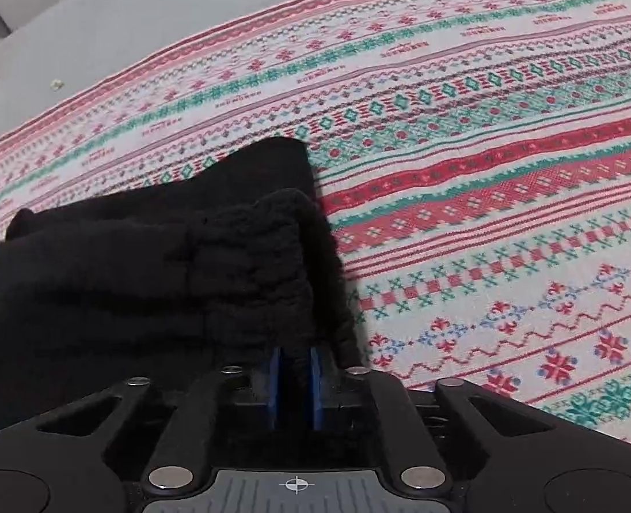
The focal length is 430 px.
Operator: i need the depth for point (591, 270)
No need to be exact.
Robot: Roughly 18 cm from the viewpoint.
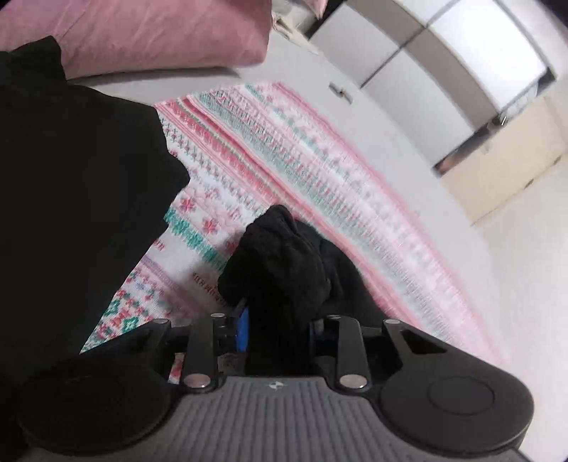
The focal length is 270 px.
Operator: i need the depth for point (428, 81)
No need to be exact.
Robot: Roughly 149 cm from the viewpoint.
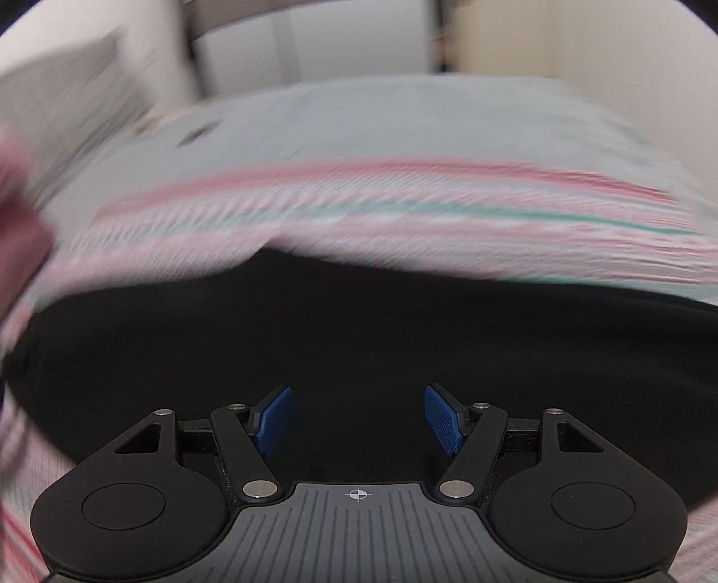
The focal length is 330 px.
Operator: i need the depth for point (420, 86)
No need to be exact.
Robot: Roughly 74 cm from the viewpoint.
